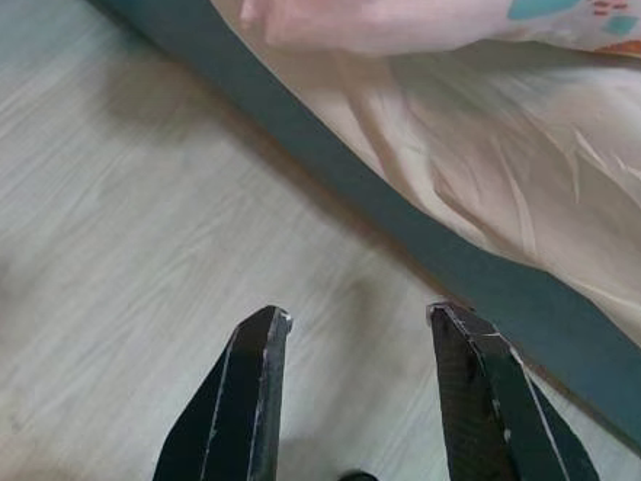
The spot at (148, 307) is at a depth of 0.691 m.
The camera depth at the spot at (137, 313) is 0.686 m.
The camera is separated from the spot at (38, 452) by 0.622 m.
The distance of the spot at (148, 307) from the spot at (378, 111) is about 0.358 m.
The distance from the camera to the spot at (212, 166) is 0.764 m.
